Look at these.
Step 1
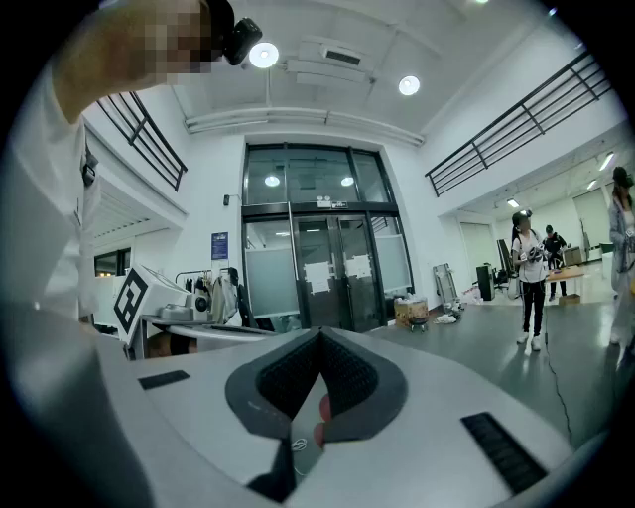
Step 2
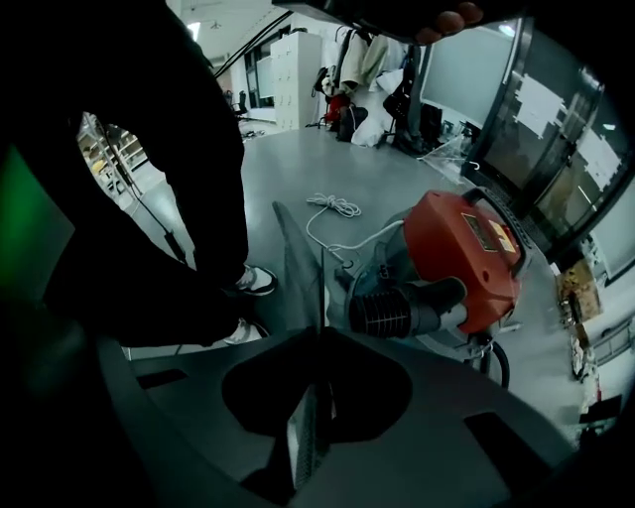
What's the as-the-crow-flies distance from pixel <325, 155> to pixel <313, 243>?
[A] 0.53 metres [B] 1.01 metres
B
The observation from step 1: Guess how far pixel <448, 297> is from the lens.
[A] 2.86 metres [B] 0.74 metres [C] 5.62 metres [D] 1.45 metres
A
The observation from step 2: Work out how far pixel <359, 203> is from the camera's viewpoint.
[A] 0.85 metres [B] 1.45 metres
A
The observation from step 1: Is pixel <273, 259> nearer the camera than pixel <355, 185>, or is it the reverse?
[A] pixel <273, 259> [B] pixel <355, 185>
A
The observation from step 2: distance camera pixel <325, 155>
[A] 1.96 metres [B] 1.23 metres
B
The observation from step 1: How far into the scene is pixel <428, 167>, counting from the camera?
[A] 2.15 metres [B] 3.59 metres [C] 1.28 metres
B
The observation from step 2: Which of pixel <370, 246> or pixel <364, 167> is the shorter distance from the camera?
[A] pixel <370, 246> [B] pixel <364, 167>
A
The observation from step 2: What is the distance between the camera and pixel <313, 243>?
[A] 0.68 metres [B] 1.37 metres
A
